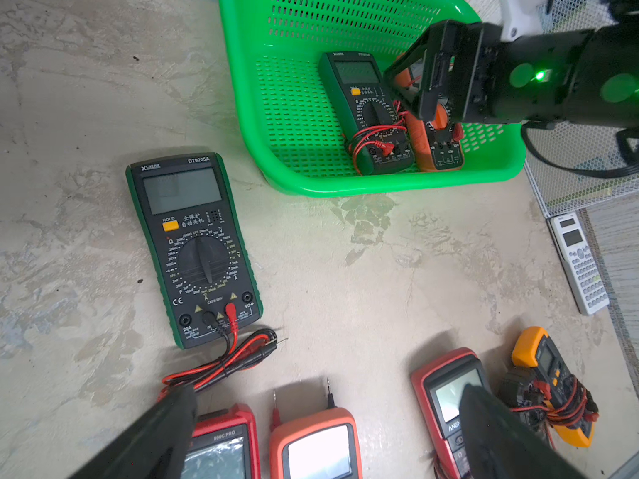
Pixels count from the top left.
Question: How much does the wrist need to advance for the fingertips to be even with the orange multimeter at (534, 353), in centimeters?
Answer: 20.8 cm

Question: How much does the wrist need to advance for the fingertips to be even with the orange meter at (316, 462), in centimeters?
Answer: 7.1 cm

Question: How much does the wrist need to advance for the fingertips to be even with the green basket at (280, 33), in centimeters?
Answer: 34.8 cm

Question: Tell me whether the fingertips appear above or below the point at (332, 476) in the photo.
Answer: above

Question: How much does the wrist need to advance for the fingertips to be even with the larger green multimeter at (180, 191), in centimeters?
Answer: 19.7 cm

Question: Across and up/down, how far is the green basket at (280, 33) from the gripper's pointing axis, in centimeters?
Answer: left: 5.9 cm / up: 14.6 cm

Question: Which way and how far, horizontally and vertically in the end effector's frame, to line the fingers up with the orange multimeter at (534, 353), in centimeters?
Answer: right: 27.8 cm / down: 20.8 cm

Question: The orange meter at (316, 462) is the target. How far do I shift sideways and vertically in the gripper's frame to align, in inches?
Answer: left: 0.4 in / down: 7.1 in

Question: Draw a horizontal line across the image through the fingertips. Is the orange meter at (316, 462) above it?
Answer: no

